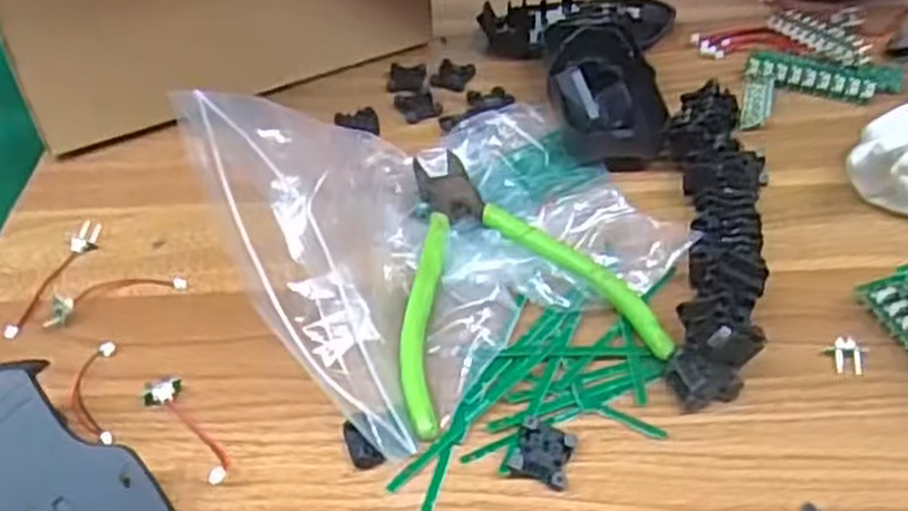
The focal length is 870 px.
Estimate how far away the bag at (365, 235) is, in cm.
36.7
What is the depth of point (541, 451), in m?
0.305
